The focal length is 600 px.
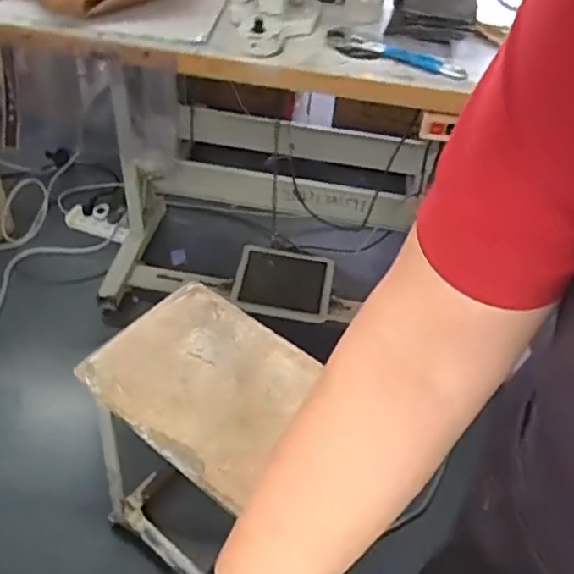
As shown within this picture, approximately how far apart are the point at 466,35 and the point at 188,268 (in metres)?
0.92

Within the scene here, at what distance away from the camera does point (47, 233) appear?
1.66 metres

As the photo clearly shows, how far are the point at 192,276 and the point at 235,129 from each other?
47.7 cm

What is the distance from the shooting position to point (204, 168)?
1.53 metres

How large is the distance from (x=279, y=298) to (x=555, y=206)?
1234 millimetres

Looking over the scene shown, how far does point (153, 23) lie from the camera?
1018 mm

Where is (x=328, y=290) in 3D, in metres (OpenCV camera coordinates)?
(0.105, 0.009, 1.515)

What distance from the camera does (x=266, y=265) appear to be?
152.1 centimetres

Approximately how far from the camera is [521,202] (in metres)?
0.25

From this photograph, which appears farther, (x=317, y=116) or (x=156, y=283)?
(x=317, y=116)

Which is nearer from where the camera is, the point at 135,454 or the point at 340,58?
the point at 340,58

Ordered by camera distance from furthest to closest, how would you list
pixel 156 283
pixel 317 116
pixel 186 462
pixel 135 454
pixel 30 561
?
pixel 317 116
pixel 156 283
pixel 30 561
pixel 135 454
pixel 186 462

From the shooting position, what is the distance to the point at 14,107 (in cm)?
121.9

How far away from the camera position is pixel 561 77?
223 mm

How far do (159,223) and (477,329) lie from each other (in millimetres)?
1458

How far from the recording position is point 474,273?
0.27m

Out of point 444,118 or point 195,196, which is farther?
point 195,196

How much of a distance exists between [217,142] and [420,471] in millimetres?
1574

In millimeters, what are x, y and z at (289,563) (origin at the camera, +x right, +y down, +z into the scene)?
(1, 148, 329)

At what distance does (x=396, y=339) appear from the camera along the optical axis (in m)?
0.31

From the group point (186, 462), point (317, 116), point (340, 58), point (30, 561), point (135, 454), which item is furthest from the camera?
point (317, 116)

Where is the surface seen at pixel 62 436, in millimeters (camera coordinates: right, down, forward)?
(-546, 362, 1458)

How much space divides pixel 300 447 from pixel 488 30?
1029 mm
